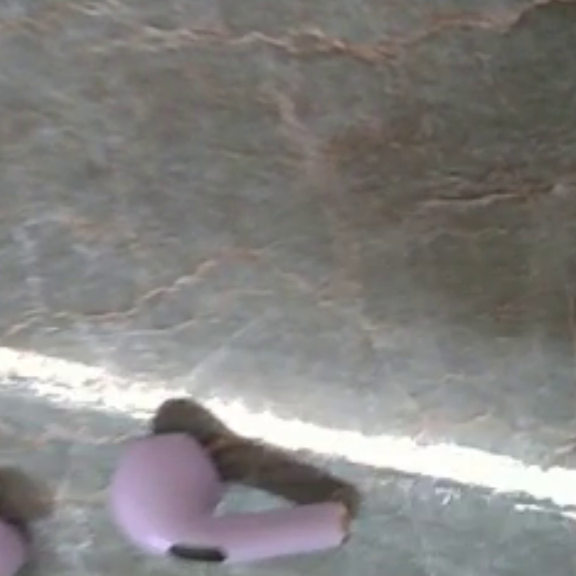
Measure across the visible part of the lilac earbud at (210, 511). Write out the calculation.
Actual size ≈ 2.9 cm
Edges: (117, 470), (304, 553)
Size in pixels = √((304 - 117)² + (553 - 470)²) = 205 px
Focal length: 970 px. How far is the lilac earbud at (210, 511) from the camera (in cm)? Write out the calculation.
Depth = focal length · actual size / size in pixels = 970 · 2.9 / 205 = 13.7 cm
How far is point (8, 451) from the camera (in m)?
0.152
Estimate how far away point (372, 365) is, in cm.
12.5
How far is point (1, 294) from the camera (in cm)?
14.2
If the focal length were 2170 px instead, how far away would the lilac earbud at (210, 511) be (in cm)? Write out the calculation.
Depth = focal length · actual size / size in pixels = 2170 · 2.9 / 205 = 30.7 cm
